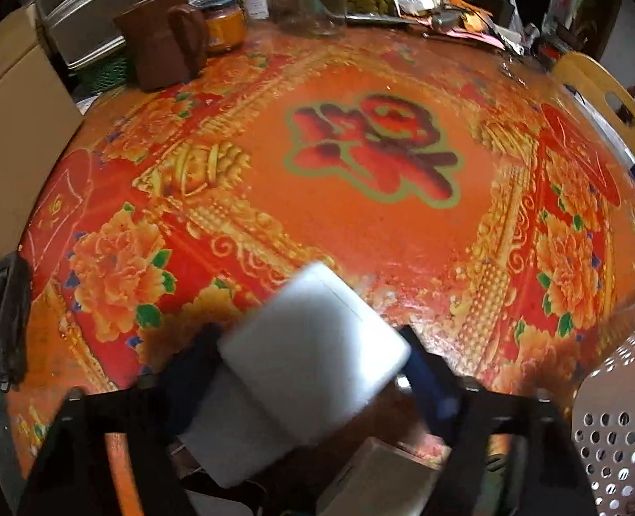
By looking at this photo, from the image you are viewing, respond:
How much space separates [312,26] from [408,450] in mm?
432

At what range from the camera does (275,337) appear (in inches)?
3.83

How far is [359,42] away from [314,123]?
0.628 feet

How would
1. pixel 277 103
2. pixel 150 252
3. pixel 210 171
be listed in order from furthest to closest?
pixel 277 103 > pixel 210 171 > pixel 150 252

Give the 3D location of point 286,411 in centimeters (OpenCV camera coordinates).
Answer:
(-1.1, 5.6, 8.8)

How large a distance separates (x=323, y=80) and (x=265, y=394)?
0.254 m

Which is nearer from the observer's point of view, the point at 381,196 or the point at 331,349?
the point at 331,349

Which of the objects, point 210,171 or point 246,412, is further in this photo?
point 210,171

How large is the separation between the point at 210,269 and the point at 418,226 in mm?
125

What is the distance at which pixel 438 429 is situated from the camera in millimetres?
66

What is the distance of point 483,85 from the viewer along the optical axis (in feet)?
0.773

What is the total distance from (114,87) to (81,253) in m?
0.280

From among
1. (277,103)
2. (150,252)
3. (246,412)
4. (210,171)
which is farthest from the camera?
(277,103)

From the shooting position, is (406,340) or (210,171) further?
(210,171)

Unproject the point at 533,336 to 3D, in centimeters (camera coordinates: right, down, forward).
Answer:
(13.7, 5.0, 12.8)

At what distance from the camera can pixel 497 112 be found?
21.3 centimetres

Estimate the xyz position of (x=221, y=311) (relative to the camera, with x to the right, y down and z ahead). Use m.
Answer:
(-0.051, 0.029, 0.137)

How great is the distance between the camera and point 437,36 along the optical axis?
280 millimetres

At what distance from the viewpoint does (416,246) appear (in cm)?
15.2

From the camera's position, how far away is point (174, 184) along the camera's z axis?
17.1 cm

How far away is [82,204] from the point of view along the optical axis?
0.167 metres

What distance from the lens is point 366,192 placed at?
0.167 metres

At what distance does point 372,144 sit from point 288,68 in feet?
0.460
